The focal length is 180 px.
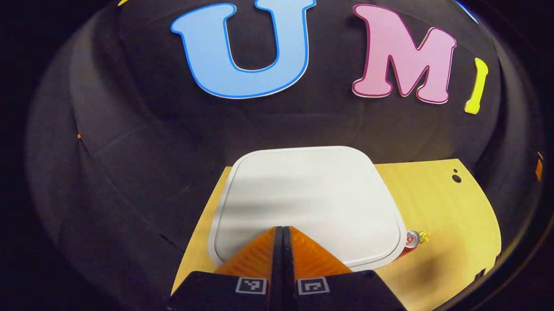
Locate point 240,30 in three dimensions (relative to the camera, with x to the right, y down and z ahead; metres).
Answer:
(-0.083, -0.309, 0.280)

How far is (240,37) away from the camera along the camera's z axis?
292mm

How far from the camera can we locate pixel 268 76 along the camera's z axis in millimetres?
366

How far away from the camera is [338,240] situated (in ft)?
0.474

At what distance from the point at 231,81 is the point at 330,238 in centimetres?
40.3

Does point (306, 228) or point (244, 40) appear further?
point (244, 40)

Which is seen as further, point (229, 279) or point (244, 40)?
point (244, 40)

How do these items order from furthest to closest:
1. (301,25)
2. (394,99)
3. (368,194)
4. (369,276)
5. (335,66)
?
(394,99), (335,66), (301,25), (368,194), (369,276)

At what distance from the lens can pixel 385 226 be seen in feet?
0.477

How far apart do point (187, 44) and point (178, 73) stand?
0.091m

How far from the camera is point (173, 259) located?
530 mm

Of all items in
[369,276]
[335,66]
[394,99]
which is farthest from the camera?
[394,99]

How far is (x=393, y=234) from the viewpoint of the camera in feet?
0.442

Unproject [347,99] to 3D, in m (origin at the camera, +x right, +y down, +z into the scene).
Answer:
(0.182, -0.167, 0.407)

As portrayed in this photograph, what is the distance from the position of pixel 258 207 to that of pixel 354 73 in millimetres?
392

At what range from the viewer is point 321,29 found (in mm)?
275

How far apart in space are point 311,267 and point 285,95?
1.343 feet

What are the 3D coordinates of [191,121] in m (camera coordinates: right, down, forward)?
(-0.255, -0.115, 0.464)

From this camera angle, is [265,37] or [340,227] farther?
[265,37]

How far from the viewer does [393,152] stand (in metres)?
0.542

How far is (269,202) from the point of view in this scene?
7.87 inches

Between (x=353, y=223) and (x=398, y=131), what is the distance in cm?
47.5

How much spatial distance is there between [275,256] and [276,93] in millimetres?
397
